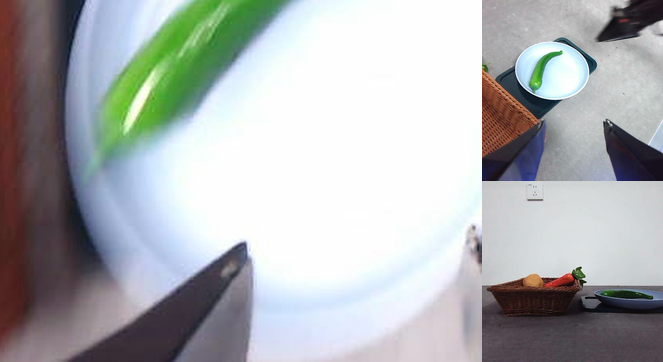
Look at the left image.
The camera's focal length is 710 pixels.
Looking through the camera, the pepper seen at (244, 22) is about 28 cm away.
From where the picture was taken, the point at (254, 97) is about 29 cm away.
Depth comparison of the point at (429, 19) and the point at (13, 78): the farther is the point at (13, 78).
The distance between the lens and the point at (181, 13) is 28 cm.
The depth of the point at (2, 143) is 36 cm.
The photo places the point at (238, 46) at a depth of 29 cm.
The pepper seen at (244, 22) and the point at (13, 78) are 15 cm apart.
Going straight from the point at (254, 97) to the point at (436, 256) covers 11 cm.
